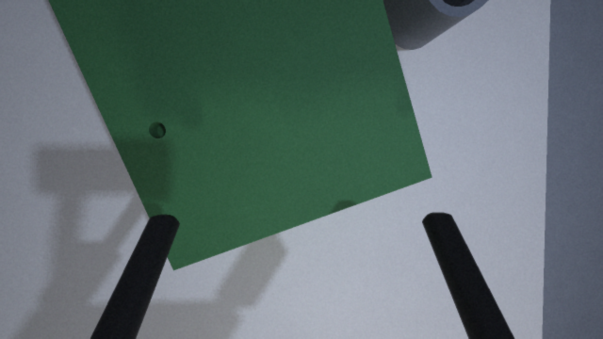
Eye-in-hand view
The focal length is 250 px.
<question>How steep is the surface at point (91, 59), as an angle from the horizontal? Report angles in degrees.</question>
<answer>0</answer>
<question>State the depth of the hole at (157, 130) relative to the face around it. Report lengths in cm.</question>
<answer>0.9</answer>
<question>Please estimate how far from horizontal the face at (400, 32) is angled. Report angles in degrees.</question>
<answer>90</answer>
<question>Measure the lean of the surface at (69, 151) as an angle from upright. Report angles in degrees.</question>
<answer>90</answer>
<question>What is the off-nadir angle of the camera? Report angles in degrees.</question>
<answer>8</answer>
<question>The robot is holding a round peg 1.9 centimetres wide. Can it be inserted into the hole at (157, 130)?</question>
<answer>No.</answer>
